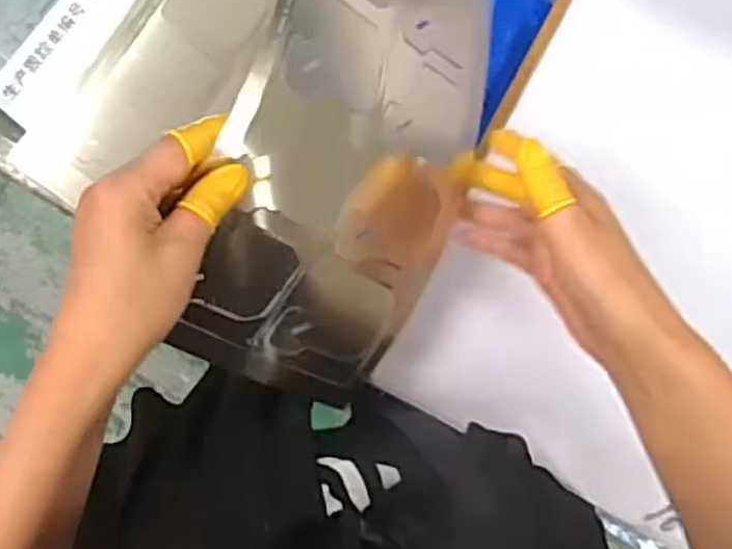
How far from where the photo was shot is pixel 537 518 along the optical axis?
46.3cm

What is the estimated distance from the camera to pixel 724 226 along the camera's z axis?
0.617m

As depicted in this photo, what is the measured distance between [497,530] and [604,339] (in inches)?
4.37

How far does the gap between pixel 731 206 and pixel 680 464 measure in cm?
25.2

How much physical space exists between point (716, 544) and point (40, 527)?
0.313 m

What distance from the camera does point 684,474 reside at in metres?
0.434

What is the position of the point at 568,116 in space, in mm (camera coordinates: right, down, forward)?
(140, -119, 595)

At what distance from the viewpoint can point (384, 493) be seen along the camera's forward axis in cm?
43.9

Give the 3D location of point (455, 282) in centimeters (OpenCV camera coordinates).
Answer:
(5.8, 0.2, 59.0)

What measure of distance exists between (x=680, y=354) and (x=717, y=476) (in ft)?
0.188

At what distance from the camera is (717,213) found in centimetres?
61.4

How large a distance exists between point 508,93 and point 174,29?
26.3 cm

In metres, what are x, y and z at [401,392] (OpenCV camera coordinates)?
(0.020, 0.082, 0.603)

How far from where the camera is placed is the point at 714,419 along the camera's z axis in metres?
0.421

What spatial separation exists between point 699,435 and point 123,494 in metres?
0.318

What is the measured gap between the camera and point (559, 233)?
1.427 ft

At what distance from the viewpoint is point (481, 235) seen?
0.523m

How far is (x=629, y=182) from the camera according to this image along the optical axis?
2.000ft
